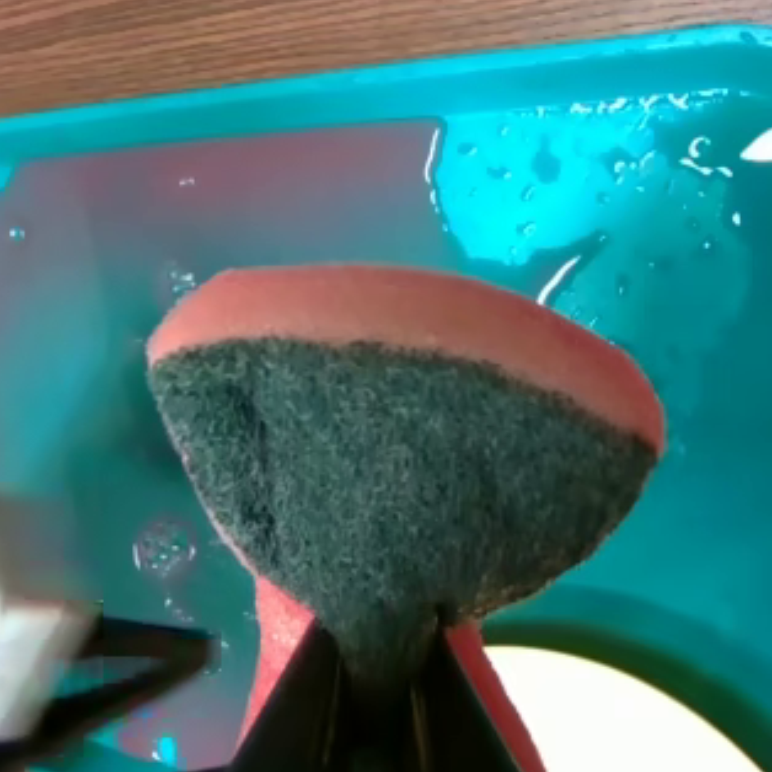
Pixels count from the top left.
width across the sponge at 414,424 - 43 millimetres
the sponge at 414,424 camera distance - 83 millimetres
